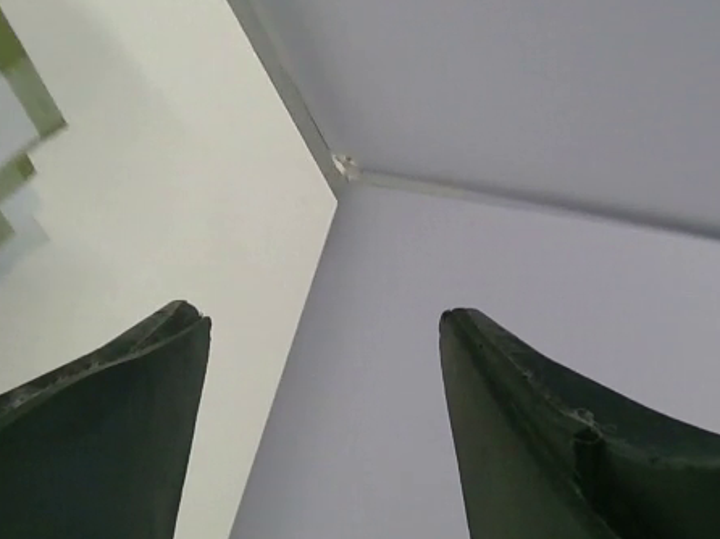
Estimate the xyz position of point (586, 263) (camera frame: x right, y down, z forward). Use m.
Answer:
(0.186, -0.004, 0.524)

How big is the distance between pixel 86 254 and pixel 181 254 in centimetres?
7.0

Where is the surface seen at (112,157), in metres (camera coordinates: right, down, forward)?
(-0.101, -0.046, 0.252)

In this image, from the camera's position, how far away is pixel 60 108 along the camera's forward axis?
220 mm

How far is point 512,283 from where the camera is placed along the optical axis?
52.9cm

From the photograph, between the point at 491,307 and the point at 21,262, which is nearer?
the point at 21,262

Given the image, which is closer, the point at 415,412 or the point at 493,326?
the point at 493,326

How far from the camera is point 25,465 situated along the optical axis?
0.062m

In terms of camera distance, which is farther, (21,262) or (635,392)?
(635,392)

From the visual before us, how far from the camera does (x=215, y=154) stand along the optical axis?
1.079 feet

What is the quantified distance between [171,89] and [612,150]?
305 millimetres

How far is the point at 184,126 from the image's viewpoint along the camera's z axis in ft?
0.972

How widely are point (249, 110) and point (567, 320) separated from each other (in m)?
0.307

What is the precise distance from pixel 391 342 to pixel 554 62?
26.0 cm

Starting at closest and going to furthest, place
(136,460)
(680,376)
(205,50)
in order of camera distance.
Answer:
(136,460) → (205,50) → (680,376)

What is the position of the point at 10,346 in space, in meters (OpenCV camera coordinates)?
(-0.127, 0.028, 0.224)

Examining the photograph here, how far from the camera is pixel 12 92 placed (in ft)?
0.623

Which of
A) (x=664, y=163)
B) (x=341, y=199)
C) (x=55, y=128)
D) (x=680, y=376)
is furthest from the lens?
(x=341, y=199)

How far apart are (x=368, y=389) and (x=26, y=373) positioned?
32.0 centimetres

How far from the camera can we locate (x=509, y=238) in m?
0.542

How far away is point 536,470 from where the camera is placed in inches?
3.30

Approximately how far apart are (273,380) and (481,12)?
288 millimetres

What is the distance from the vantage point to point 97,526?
81 mm
